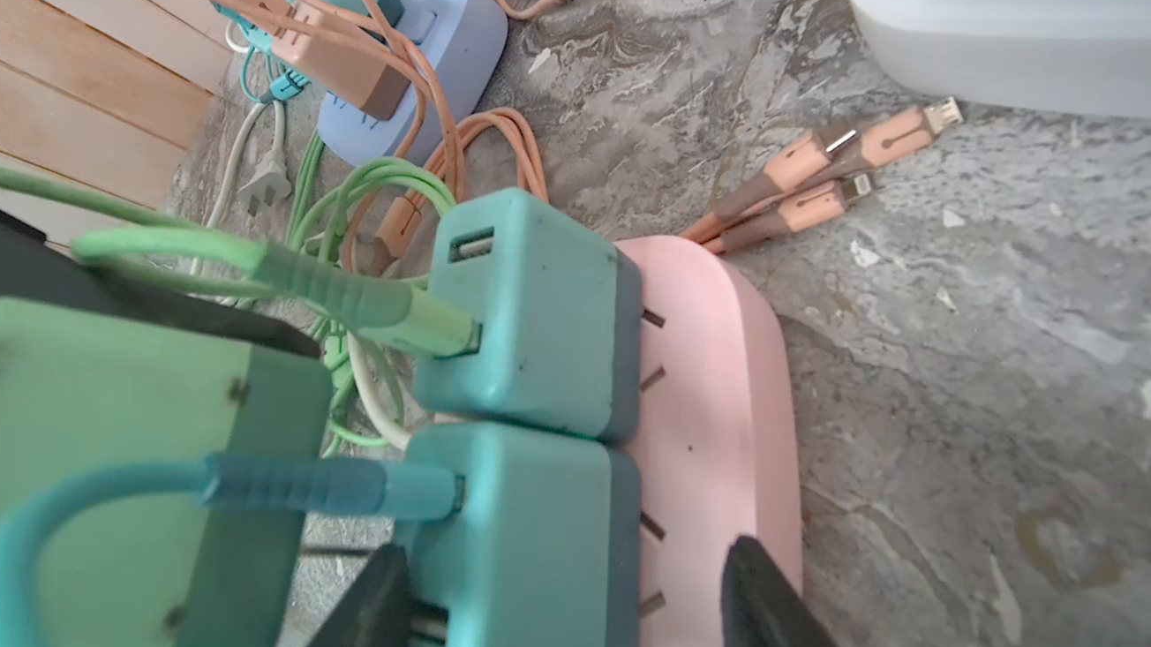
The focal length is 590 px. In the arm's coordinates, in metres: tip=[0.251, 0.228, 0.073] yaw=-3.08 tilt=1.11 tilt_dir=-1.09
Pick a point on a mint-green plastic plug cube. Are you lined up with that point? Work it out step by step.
Mint-green plastic plug cube: pixel (67, 453)
Where the gripper would land if lowered straight down: (546, 575)
Error right in the image ≈ -0.026 m
Error up in the image ≈ 0.013 m
Image right, in the arm's axes = (cos(yaw), sin(yaw)) = (cos(-3.08), sin(-3.08)) = (-0.998, -0.062)
Image up, in the arm's axes = (-sin(yaw), cos(yaw)) = (0.062, -0.998)
Move = error right × image right + error up × image up = -0.026 × (-0.998, -0.062) + 0.013 × (0.062, -0.998) = (0.027, -0.011) m
Target = tip + move = (0.251, 0.228) + (0.027, -0.011) = (0.278, 0.217) m
Distance to move = √(0.027² + (-0.011)²) = 0.029 m
Lined up (within 0.02 m)? 0.029 ≥ 0.02, so no
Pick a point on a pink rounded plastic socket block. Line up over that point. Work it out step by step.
Pink rounded plastic socket block: pixel (718, 362)
Where the gripper would land if lowered straight down: (546, 575)
Error right in the image ≈ 0.019 m
Error up in the image ≈ 0.037 m
Image right, in the arm's axes = (cos(yaw), sin(yaw)) = (cos(-3.08), sin(-3.08)) = (-0.998, -0.062)
Image up, in the arm's axes = (-sin(yaw), cos(yaw)) = (0.062, -0.998)
Move = error right × image right + error up × image up = 0.019 × (-0.998, -0.062) + 0.037 × (0.062, -0.998) = (-0.017, -0.038) m
Target = tip + move = (0.251, 0.228) + (-0.017, -0.038) = (0.234, 0.190) m
Distance to move = √((-0.017)² + (-0.038)²) = 0.042 m
Lined up already (within 0.02 m)? 0.042 ≥ 0.02, so no
